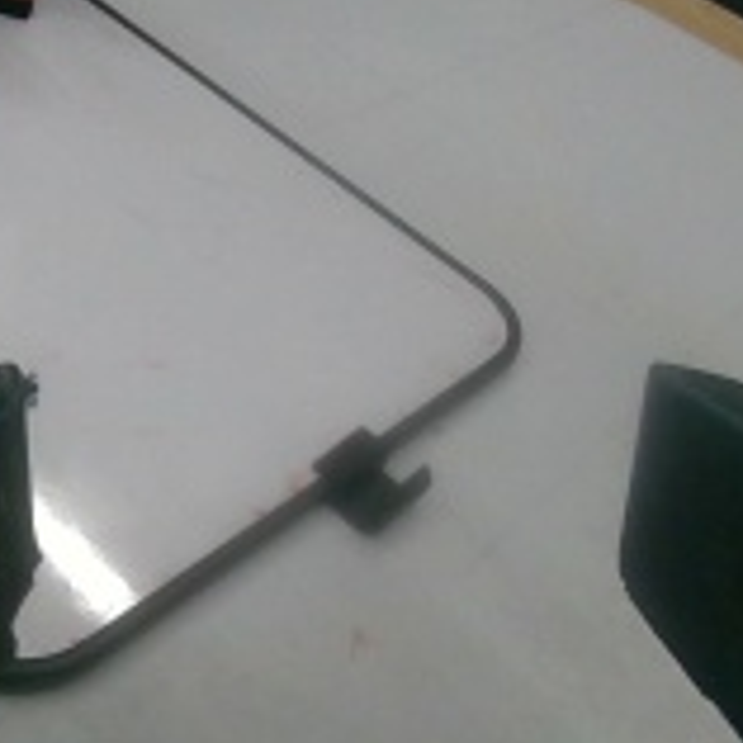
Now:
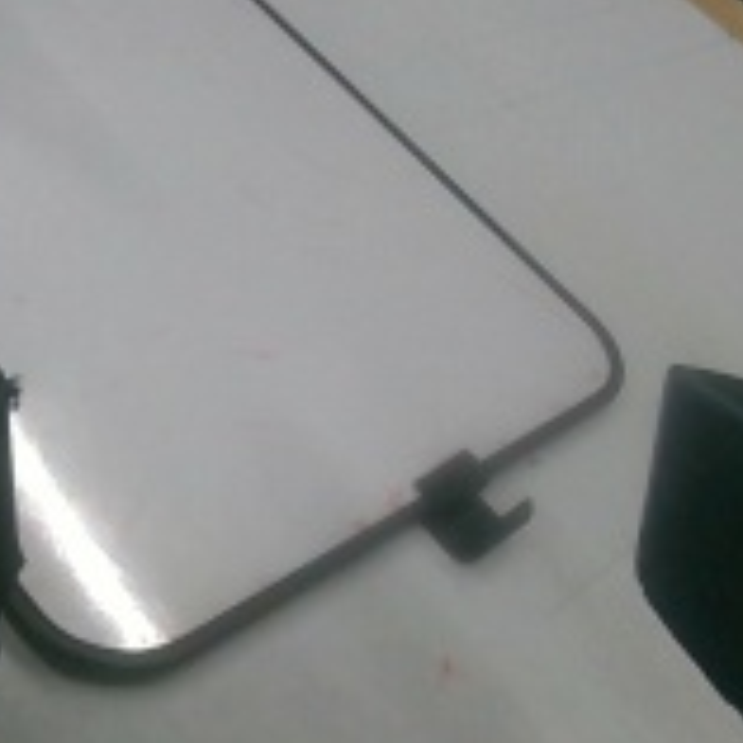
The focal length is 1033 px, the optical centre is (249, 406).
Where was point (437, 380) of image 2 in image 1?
[333, 366]
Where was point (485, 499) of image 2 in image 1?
[386, 472]
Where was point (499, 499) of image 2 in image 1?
[399, 470]
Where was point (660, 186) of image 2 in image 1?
[555, 151]
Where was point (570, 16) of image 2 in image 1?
[455, 1]
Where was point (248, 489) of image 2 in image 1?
[147, 493]
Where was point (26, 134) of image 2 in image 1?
out of view
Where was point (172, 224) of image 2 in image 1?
[61, 254]
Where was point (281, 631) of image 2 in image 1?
[189, 623]
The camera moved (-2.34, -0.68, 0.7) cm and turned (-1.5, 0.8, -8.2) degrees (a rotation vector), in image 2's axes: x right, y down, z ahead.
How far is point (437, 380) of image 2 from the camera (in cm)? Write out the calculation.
In image 1: (333, 366)
Lens distortion: small
With the camera's turn undone = (333, 366) rotated by (1.5, -0.8, 8.2) degrees = (325, 350)
Disparity in x = 325 − 437 = -112 px
Pixels from centre = 325 − 249 = 76 px
Depth = (focal length × move right − pixels from centre × move ahead) / disparity = (1033 × (-2.34) − 76 × 0.7) / (-112) = (-2417.22 − 53.2) / (-112) = -2470.42 / (-112) = 22.1 cm
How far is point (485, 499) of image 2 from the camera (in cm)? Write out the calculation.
In image 1: (386, 472)
Lens distortion: small
With the camera's turn undone = (386, 472) rotated by (1.5, -0.8, 8.2) degrees = (362, 463)
Disparity in x = 362 − 485 = -123 px
Pixels from centre = 362 − 249 = 113 px
Depth = (focal length × move right − pixels from centre × move ahead) / disparity = (1033 × (-2.34) − 113 × 0.7) / (-123) = (-2417.22 − 79.1) / (-123) = -2496.32 / (-123) = 20.3 cm
